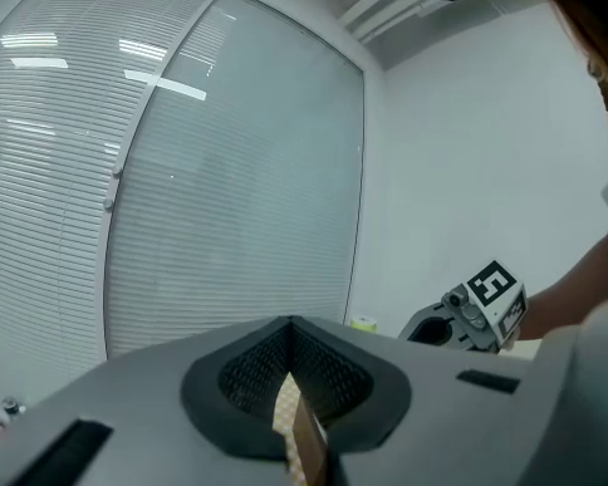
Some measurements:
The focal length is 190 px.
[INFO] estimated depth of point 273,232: 29.5 inches
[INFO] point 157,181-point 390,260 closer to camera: point 157,181
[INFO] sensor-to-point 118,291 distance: 17.6 inches
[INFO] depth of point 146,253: 19.5 inches
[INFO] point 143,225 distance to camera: 19.0 inches
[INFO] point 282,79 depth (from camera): 27.9 inches
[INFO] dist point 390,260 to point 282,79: 45.8 inches
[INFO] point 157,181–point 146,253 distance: 9.3 inches
